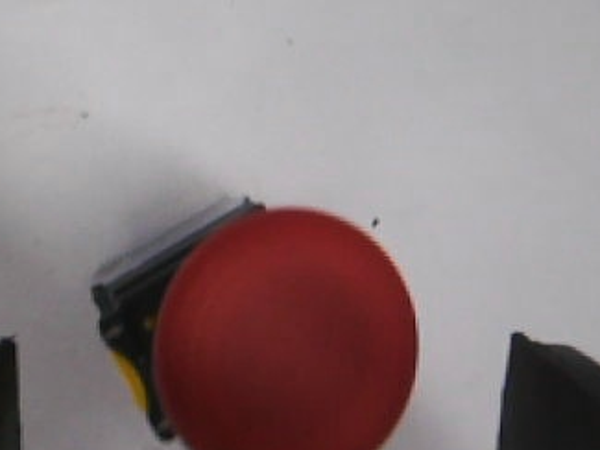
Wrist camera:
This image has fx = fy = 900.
Input: What margin of depth does the spot at (x=95, y=272) have over the spot at (x=560, y=419) (centimeters)? Roughly is fine. Just the number.
Output: 8
Input: Report the depth value at the spot at (x=541, y=32). (Unit: centimeters) Roughly is fine. Just the number.
Output: 23
Input: I'm wondering how far the spot at (x=560, y=419) is from the spot at (x=95, y=272). (Unit: centimeters) Roughly is fine. Just the number.
Output: 11
Input: what's the real distance the spot at (x=541, y=32) to the spot at (x=67, y=279)
(Unit: centimeters) Roughly is fine. Just the number.
Output: 13
